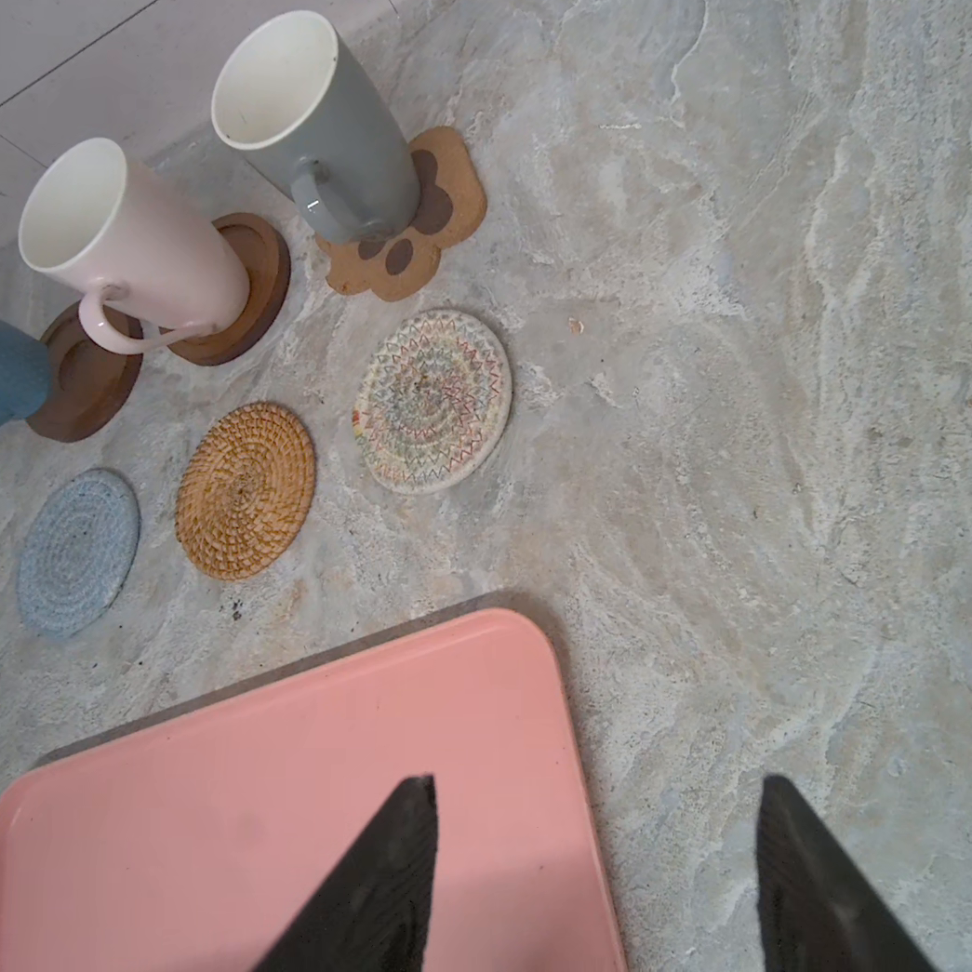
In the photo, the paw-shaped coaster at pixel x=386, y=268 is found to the left of the gripper.
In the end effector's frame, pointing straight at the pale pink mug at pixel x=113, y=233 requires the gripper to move up.
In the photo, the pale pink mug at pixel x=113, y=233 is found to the left of the gripper.
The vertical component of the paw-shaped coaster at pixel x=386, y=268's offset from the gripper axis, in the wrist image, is 0.6 centimetres up.
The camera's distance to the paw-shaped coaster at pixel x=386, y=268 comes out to 41.0 centimetres.
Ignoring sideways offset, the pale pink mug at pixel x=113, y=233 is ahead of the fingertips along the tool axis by 29.9 centimetres.
